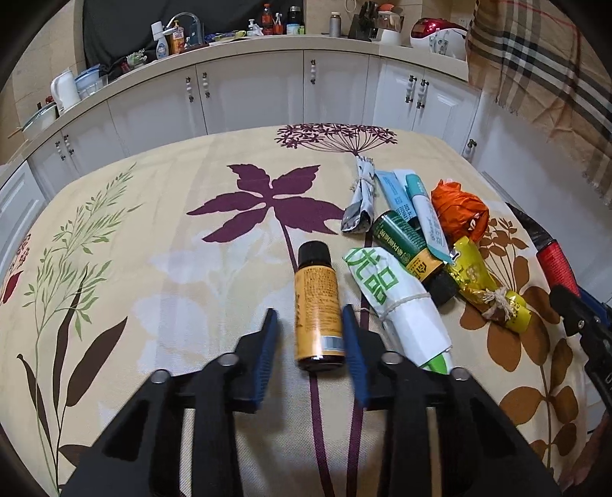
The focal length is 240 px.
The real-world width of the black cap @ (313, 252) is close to 1.8 centimetres.
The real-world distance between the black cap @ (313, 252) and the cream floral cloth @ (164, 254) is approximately 11.4 centimetres.
